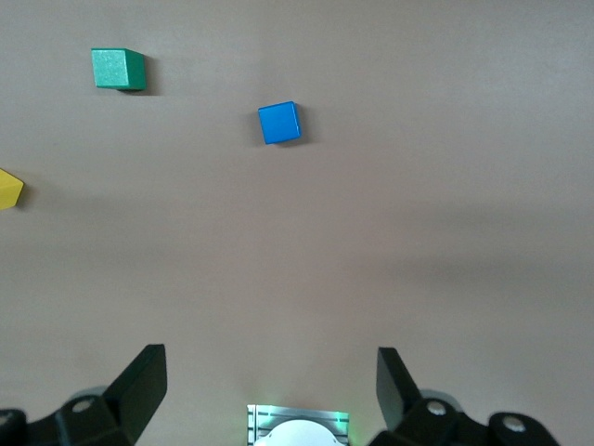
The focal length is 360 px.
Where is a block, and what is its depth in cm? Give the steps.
Pixel: (118, 67)
Endpoints: (118, 48), (118, 89)
Size in pixels = 89 − 48 = 41 px
Real size ≈ 5.2 cm
Depth = focal length × real size ÷ size in pixels = 360 × 5.2 ÷ 41 = 45.7 cm
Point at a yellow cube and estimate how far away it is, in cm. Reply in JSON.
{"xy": [11, 186], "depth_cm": 56.5}
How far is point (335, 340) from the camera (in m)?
0.638
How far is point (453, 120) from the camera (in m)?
0.520
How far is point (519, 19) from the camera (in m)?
0.479
